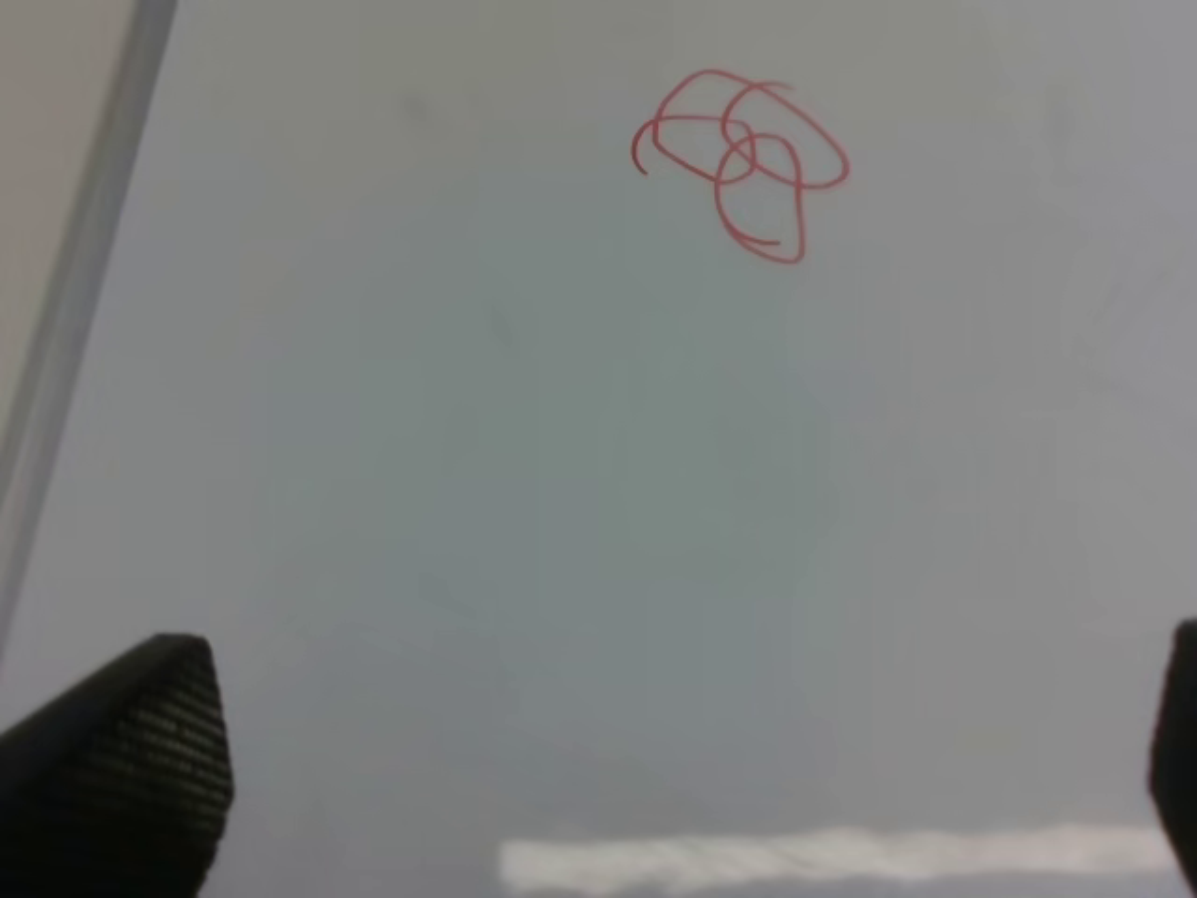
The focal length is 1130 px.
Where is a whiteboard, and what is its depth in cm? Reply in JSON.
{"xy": [618, 552], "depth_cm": 40.3}
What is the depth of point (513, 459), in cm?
41.8
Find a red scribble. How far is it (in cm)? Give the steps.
Position in the image: (741, 144)
Edges: (669, 94), (802, 193)
Size in pixels = √((802 − 669)² + (193 − 94)²) = 166 px
Actual size ≈ 7.5 cm
Distance = focal length × actual size / size in pixels = 1130 × 7.5 / 166 = 51.1 cm
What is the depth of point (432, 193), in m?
0.472
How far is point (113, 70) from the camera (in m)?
0.496
